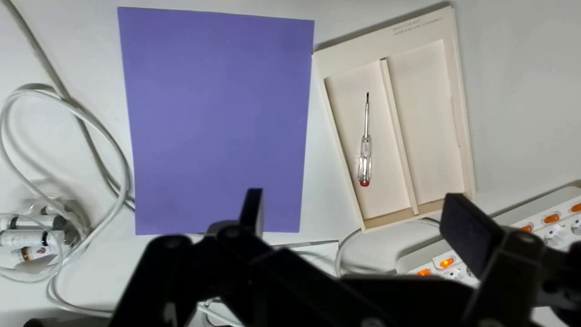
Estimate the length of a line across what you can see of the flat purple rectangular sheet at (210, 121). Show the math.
Actual span ≈ 25.9 cm
Endpoints: (129, 121), (307, 121)
Span in pixels = 307 - 129 = 178 px
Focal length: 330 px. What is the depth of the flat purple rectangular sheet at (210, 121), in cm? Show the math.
Depth = focal length · actual span / span in pixels = 330 · 25.9 / 178 = 48.0 cm
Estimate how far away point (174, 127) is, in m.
0.490
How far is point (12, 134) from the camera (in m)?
0.487
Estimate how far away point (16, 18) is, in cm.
43.5
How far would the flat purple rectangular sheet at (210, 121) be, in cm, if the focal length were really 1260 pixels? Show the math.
Depth = focal length · actual span / span in pixels = 1260 · 25.9 / 178 = 183.3 cm
